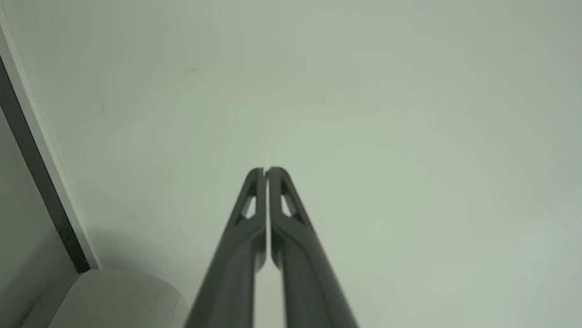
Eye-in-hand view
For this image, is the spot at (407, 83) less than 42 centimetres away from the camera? No
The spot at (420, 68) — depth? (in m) 0.564 metres
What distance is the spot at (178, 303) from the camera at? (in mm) 665 millimetres
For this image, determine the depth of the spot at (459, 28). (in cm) 53.0 centimetres
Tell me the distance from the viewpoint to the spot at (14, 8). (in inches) 17.4 inches
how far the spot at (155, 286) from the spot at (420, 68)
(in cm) 69.2 centimetres
